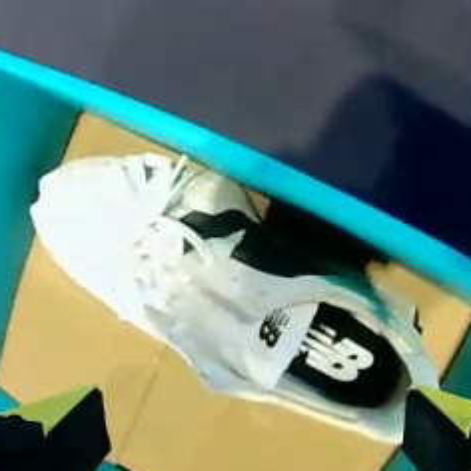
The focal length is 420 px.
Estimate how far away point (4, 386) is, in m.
0.335
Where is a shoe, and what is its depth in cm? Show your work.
Pixel: (156, 234)
Edges: (186, 359), (270, 237)
Apparent size = sqrt((270 - 186)^2 + (359 - 237)^2) = 148 px
Physical size: about 8.3 cm
Depth = focal length * physical size / apparent size = 420 * 8.3 / 148 = 23.6 cm
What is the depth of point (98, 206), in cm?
24.0
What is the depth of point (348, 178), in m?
0.307
